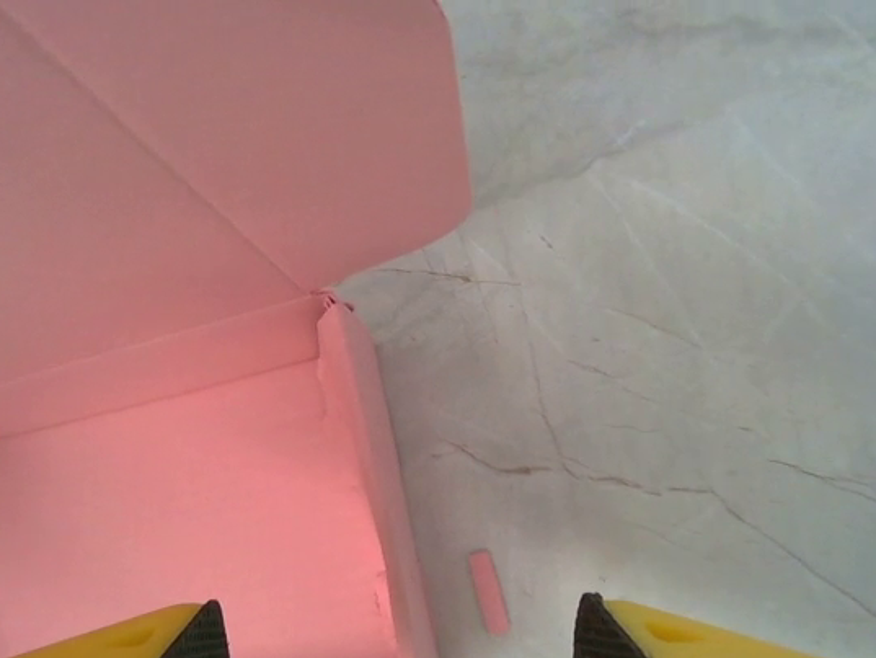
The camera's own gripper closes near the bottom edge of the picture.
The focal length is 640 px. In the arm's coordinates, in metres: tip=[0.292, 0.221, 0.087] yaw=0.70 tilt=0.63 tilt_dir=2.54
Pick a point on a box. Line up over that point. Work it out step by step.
Box: pixel (132, 420)
Spot straight below the gripper: (454, 568)
Error right in the picture ≈ -0.095 m
Error up in the picture ≈ 0.042 m
Picture right, in the arm's axes = (cos(yaw), sin(yaw)) = (cos(0.70), sin(0.70)) = (0.765, 0.644)
Picture up, in the arm's axes = (-sin(yaw), cos(yaw)) = (-0.644, 0.765)
Move = error right × picture right + error up × picture up = -0.095 × (0.765, 0.644) + 0.042 × (-0.644, 0.765) = (-0.100, -0.029) m
Goal = tip + move = (0.292, 0.221) + (-0.100, -0.029) = (0.192, 0.192) m
Length of the move = √((-0.100)² + (-0.029)²) = 0.104 m
Lined up to begin with (within 0.02 m)? 0.104 ≥ 0.02, so no
